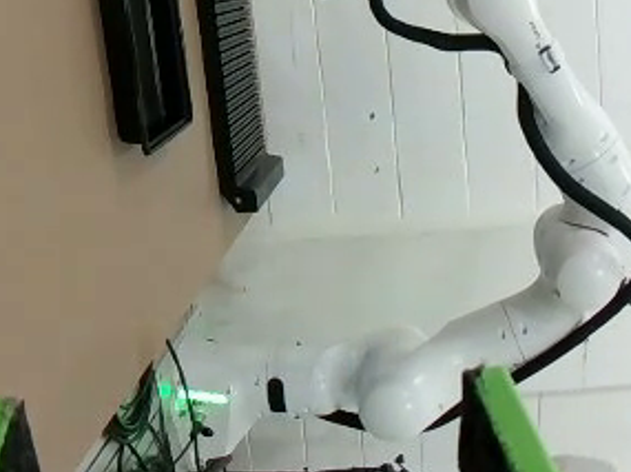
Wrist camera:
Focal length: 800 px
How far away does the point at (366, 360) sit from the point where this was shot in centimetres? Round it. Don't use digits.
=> one hundred nineteen centimetres
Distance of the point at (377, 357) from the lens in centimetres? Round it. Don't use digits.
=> one hundred sixteen centimetres
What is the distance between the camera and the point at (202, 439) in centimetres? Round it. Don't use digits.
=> one hundred twenty-one centimetres
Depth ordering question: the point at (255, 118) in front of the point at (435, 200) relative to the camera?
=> yes
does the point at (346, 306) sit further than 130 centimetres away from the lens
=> yes
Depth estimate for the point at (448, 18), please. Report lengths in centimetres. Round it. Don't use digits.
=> two hundred two centimetres
